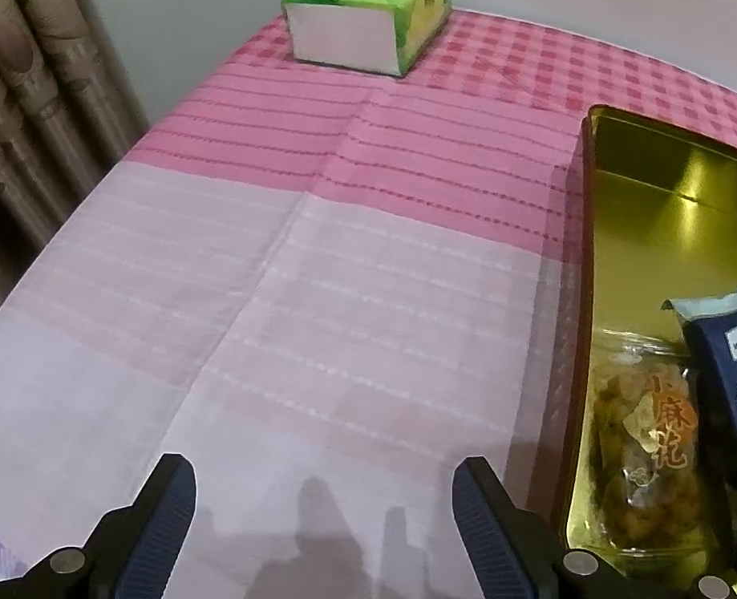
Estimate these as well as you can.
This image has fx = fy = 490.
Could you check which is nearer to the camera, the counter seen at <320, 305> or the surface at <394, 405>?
The surface at <394, 405>.
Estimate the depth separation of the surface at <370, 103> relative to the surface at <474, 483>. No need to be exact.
23 centimeters.
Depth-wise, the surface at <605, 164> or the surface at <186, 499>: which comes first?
The surface at <186, 499>.
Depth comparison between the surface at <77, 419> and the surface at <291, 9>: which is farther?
The surface at <291, 9>.
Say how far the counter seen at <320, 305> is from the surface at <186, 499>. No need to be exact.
14 centimeters.
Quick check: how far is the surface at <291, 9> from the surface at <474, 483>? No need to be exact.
35 centimeters.
